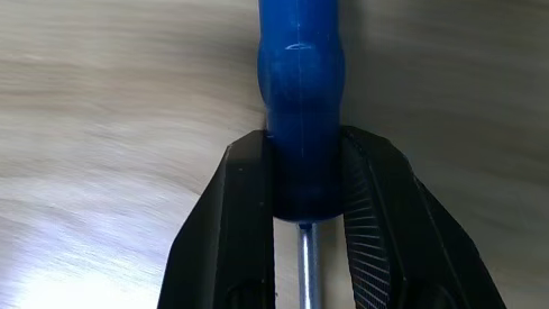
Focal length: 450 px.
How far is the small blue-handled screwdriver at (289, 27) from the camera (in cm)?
9.5
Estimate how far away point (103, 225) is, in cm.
11.1
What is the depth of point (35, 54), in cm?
11.4
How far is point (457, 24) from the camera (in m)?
0.12
